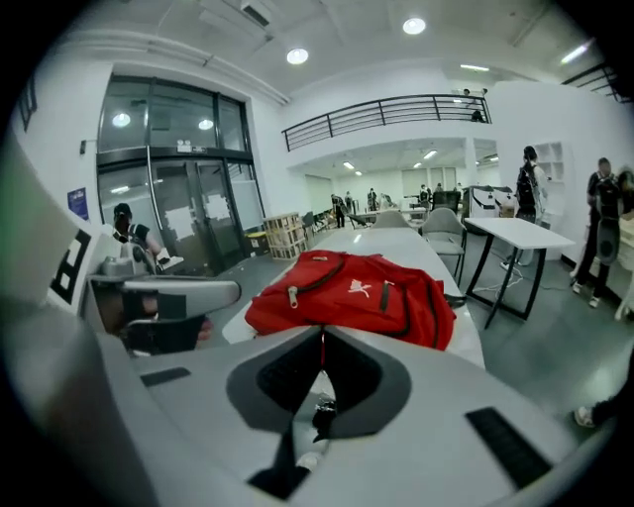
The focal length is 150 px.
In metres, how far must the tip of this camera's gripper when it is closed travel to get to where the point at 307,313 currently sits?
0.186

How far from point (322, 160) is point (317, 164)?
0.426 m

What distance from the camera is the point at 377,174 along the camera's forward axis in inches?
236.39

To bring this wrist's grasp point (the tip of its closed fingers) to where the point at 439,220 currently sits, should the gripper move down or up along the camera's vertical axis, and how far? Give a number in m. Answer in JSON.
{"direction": "up", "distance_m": 0.416}

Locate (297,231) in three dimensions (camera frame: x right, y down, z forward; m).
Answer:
(-0.518, -0.446, 3.075)

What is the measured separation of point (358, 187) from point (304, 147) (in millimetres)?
3363

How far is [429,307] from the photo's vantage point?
300 mm

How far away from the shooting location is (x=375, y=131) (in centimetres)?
314.0

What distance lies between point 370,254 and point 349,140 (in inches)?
165.40

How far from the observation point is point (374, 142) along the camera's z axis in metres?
3.264

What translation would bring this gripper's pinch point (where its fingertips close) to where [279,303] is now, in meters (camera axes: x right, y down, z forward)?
(-0.081, 0.052, 0.186)

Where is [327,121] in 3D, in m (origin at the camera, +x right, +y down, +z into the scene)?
(0.143, -3.854, 3.552)

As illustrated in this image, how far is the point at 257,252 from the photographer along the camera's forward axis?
11.765ft

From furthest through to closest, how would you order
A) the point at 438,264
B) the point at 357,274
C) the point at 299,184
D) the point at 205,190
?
the point at 299,184 → the point at 205,190 → the point at 438,264 → the point at 357,274

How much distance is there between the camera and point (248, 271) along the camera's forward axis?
2729 millimetres

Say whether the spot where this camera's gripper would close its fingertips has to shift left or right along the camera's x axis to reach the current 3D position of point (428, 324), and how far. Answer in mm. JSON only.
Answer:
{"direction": "right", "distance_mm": 221}

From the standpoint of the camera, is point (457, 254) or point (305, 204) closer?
point (457, 254)

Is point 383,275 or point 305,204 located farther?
point 305,204

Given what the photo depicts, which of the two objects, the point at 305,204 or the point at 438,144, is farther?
the point at 305,204

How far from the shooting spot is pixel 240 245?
10.858 feet

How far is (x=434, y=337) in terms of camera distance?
0.224 m

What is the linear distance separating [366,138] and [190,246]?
475.7 cm

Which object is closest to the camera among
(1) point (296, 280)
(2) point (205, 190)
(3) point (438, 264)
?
(1) point (296, 280)

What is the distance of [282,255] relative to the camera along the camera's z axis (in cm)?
300.0

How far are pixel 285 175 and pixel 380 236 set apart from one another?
174.30 inches

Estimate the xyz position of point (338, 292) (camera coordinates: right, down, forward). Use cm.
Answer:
(3.4, 8.7, 31.7)

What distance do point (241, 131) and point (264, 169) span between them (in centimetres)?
136.6
